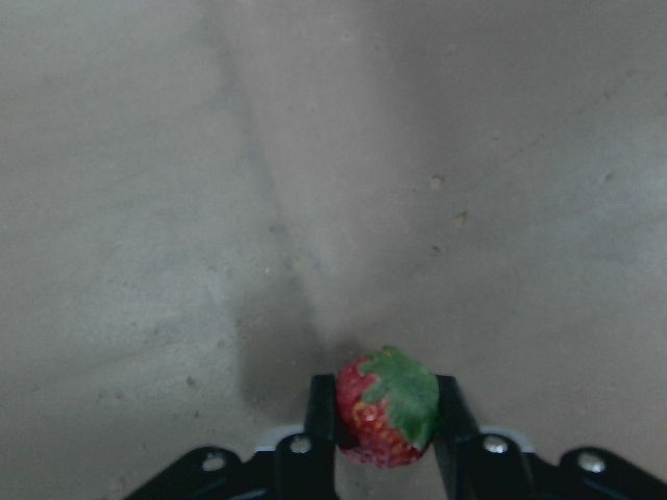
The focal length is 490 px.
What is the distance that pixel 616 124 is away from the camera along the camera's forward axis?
0.155 metres

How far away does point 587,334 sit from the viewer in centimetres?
16.3

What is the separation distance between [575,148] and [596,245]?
1.28 inches

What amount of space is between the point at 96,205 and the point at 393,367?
99mm

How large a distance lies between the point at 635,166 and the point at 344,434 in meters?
0.125

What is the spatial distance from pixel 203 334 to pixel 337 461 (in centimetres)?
6.0

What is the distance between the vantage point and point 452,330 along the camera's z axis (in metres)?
0.158

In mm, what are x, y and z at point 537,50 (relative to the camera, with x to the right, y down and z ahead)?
(60, -62, 151)

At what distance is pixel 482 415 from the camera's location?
0.162 m

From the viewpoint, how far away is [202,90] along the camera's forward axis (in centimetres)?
14.4

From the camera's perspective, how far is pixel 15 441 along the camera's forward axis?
0.492 ft

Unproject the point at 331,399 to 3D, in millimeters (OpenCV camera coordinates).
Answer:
(-3, 42, 136)

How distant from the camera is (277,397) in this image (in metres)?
0.155

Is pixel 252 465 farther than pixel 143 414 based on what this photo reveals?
No

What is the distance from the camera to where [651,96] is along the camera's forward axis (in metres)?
0.155

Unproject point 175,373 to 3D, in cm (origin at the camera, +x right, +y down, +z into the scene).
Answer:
(-5.2, 3.9, 15.2)

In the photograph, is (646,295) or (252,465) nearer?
(252,465)

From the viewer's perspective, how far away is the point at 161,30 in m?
0.141

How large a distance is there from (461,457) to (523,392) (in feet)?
0.202
